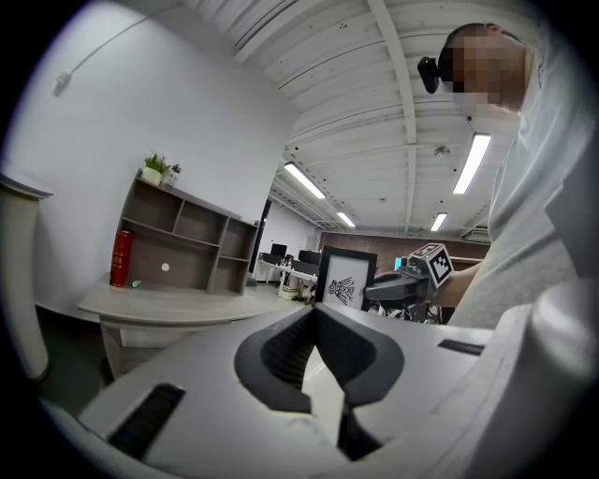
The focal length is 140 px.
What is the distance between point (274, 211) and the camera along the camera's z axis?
427.8 cm

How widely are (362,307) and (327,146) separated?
2.40 m

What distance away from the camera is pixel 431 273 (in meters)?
0.20

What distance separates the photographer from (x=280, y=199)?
4.10m

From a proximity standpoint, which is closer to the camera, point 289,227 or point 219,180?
point 219,180

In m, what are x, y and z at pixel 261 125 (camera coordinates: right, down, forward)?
(-0.429, -1.065, 1.105)

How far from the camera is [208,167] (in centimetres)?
82.8

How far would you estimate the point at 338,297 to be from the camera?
25.3cm

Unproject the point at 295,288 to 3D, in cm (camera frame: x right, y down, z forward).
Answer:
(-30.2, 135.8, 360.7)

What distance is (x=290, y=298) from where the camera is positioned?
347.6 centimetres

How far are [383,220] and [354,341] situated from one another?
4877 millimetres

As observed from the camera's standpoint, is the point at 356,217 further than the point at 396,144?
Yes

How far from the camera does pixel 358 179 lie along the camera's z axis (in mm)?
2646

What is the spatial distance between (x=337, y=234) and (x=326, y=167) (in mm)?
3172

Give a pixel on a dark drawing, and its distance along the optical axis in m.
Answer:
(346, 282), 0.253 m

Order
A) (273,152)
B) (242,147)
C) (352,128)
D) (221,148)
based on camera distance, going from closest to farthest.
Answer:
(221,148)
(242,147)
(273,152)
(352,128)

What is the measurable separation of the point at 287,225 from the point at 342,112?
3.60 metres

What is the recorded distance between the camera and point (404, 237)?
14.161 ft
